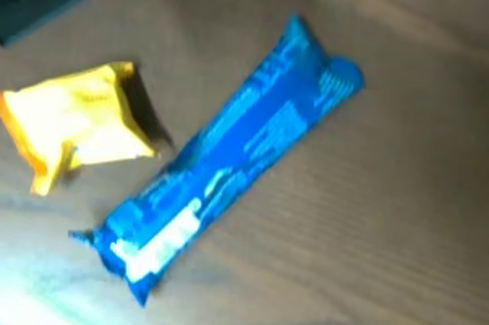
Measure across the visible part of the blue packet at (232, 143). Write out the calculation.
Real size ≈ 16.9 cm
Endpoints: (106, 270), (324, 52)
Apparent size = √((324 - 106)² + (270 - 52)²) = 308 px
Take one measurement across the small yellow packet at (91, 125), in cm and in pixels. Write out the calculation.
Real size ≈ 6.7 cm
Endpoints: (16, 145), (132, 115)
Apparent size = √((132 - 16)² + (145 - 115)²) = 120 px
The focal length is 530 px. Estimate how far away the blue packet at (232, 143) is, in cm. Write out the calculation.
Distance = focal length × real size / apparent size = 530 × 16.9 / 308 = 29.1 cm
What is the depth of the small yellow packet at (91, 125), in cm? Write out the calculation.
Distance = focal length × real size / apparent size = 530 × 6.7 / 120 = 29.6 cm
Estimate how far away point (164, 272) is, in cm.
29.2
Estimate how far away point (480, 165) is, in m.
0.334
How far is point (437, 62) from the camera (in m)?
0.334
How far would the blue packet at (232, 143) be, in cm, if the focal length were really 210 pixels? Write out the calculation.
Distance = focal length × real size / apparent size = 210 × 16.9 / 308 = 11.5 cm
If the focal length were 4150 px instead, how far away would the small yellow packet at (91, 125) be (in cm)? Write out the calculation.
Distance = focal length × real size / apparent size = 4150 × 6.7 / 120 = 231.7 cm
